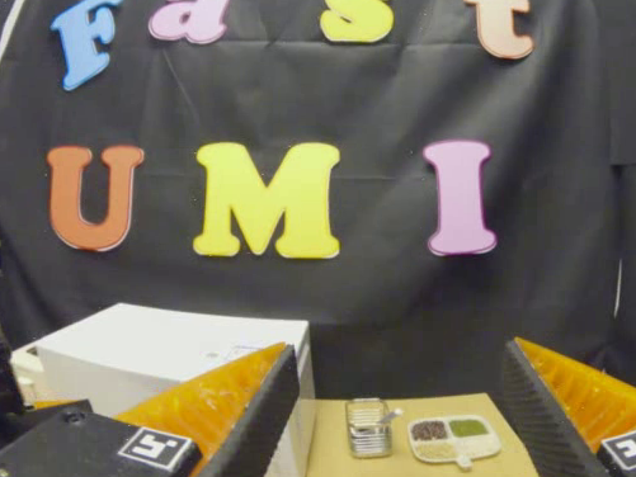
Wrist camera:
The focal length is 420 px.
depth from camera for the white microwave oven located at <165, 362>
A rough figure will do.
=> 55 centimeters
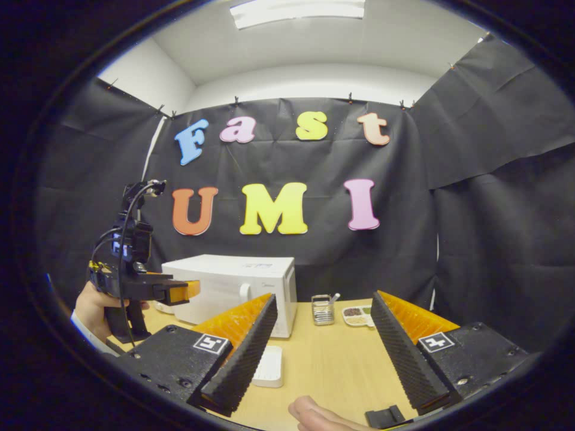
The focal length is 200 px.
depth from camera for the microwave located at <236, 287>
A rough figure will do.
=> 50 centimeters
